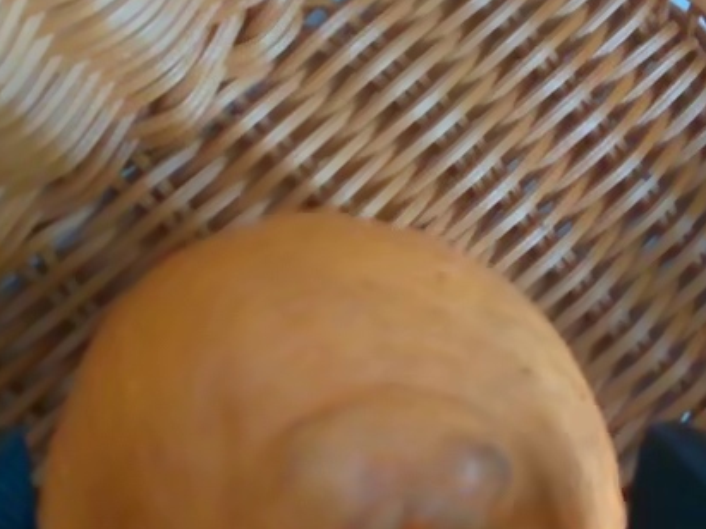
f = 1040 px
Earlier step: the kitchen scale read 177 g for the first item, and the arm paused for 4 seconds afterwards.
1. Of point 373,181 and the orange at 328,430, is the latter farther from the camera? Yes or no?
No.
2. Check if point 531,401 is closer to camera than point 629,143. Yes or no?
Yes.
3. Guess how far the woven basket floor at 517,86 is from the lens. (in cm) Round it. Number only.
20
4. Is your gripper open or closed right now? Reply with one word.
Open
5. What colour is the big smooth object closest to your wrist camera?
Orange-brown
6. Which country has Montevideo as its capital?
Uruguay
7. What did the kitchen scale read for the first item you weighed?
177 g
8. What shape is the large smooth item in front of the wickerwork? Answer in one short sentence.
It is rounded, with a raised bump near the bottom of the view.
